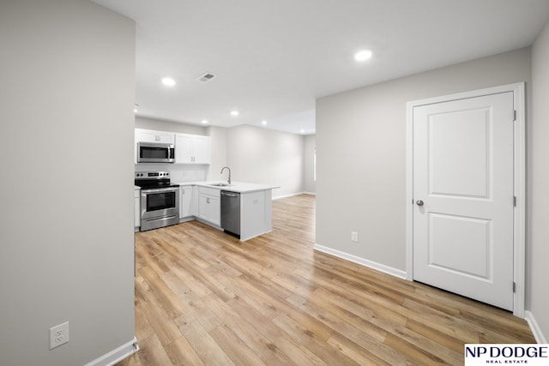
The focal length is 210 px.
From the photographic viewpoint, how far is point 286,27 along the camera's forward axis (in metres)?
1.70

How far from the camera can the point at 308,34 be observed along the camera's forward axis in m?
1.78

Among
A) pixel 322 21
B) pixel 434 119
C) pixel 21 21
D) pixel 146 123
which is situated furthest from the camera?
pixel 146 123

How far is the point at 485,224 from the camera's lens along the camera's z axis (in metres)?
2.10

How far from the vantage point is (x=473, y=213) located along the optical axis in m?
2.15

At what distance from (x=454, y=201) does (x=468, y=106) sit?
98 centimetres

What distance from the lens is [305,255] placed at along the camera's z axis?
3264 mm

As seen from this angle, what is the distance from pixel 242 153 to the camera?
6.78 m

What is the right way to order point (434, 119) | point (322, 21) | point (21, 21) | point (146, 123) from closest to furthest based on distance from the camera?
1. point (21, 21)
2. point (322, 21)
3. point (434, 119)
4. point (146, 123)

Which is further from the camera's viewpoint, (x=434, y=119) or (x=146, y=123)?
(x=146, y=123)

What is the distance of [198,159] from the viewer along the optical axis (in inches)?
221

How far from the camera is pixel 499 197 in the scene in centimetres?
202

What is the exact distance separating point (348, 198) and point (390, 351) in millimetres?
1826

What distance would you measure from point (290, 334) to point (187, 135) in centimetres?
495

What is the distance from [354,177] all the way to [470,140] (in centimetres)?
125

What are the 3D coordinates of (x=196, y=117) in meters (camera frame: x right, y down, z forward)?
(-1.80, -1.53, 4.90)

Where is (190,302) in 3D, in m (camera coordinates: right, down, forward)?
(-0.84, 1.19, 2.11)

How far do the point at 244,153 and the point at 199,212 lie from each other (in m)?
2.60

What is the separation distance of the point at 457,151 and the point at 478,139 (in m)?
0.19

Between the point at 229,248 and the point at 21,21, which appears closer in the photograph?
the point at 21,21

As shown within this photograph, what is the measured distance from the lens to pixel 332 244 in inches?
128

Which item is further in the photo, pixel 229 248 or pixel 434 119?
pixel 229 248

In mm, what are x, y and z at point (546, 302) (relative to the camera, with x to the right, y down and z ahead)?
(2021, 885, 1567)
